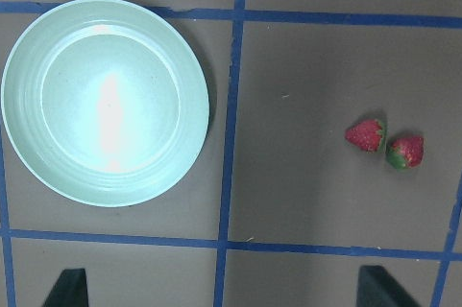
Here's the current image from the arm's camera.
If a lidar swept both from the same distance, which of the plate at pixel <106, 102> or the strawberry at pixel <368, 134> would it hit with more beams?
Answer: the plate
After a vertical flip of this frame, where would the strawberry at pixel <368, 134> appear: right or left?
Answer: right
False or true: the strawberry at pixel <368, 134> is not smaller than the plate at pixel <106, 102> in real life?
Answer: false
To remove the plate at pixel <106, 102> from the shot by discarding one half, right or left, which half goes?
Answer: left
